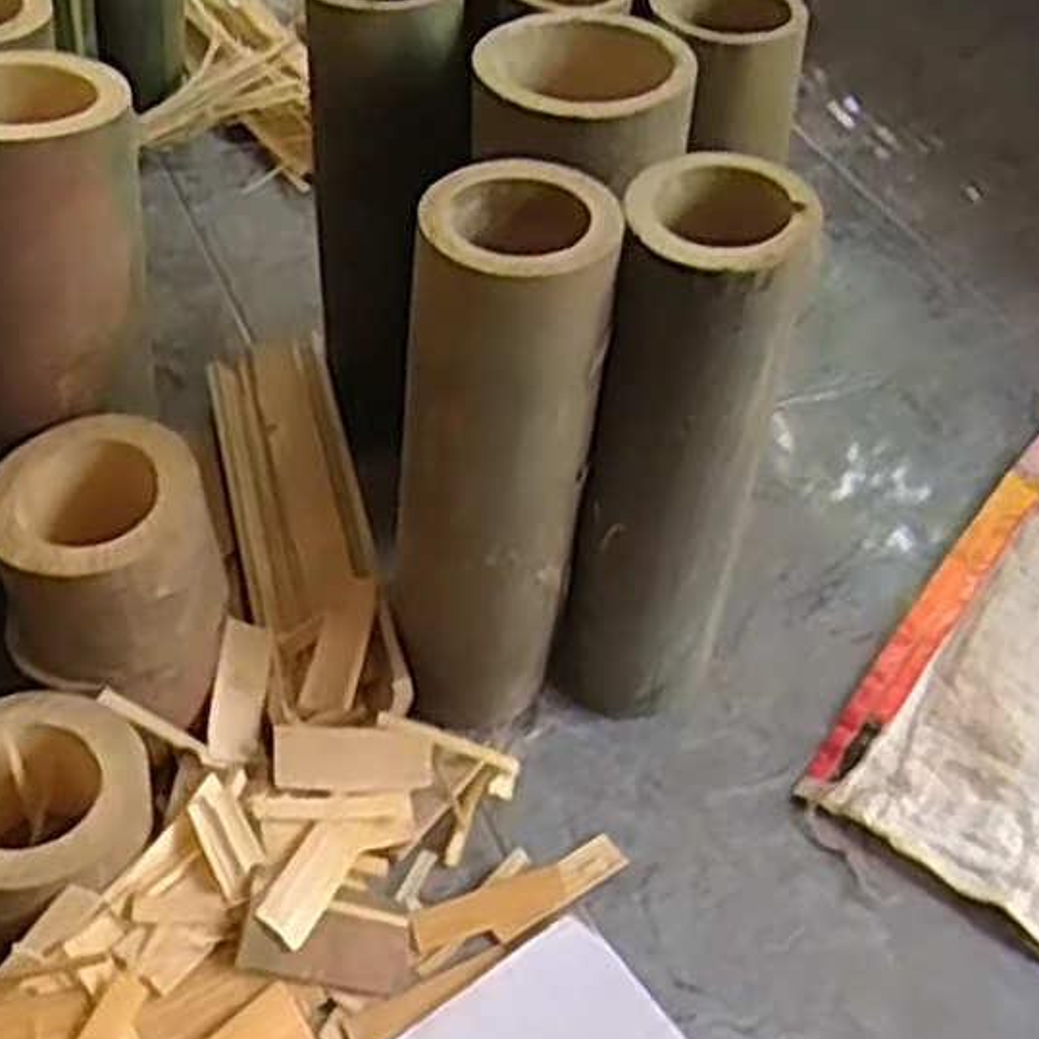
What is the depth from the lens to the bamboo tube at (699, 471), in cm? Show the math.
Edges: (728, 152), (638, 718)
Actual size across the line of sight ~ 26.9 cm
Size in the image = sqrt((728 - 638)**2 + (718 - 152)**2) = 573 px
Focal length ~ 1370 px
Distance = focal length * actual size / size in the image = 1370 * 26.9 / 573 = 64.3 cm
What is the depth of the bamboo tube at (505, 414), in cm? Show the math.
Edges: (523, 159), (480, 738)
Actual size across the line of sight ~ 26.4 cm
Size in the image = sqrt((523 - 480)**2 + (738 - 159)**2) = 581 px
Distance = focal length * actual size / size in the image = 1370 * 26.4 / 581 = 62.3 cm
